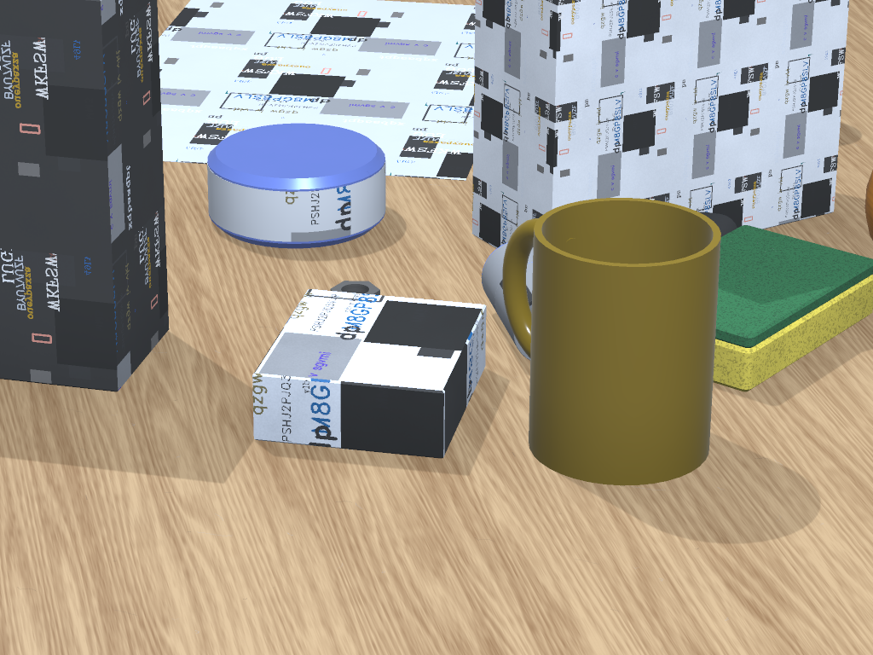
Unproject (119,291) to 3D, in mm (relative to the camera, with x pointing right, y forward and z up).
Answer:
(-130, 1085, 15)

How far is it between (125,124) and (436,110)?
37.6 cm

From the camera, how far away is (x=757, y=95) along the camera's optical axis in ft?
4.058

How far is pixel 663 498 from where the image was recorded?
1014mm

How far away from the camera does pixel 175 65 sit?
1492 millimetres

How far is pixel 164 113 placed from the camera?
1.416 m

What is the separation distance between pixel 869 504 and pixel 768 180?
284mm

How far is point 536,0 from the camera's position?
117.0cm

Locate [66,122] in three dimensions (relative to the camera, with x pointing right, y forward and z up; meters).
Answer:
(-0.147, 1.053, 0.081)

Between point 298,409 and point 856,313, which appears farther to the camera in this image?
point 856,313

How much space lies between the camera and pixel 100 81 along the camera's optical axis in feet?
3.419

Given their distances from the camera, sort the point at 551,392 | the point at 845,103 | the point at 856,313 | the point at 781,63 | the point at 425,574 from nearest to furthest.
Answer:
the point at 425,574 < the point at 551,392 < the point at 856,313 < the point at 781,63 < the point at 845,103

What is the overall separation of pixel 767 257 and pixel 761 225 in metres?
0.103

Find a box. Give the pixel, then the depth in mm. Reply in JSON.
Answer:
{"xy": [370, 373], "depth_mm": 1045}

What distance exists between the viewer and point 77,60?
1041mm

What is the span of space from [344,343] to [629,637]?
0.693 feet

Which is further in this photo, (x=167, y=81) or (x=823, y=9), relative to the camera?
(x=167, y=81)

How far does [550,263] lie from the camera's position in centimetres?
100.4
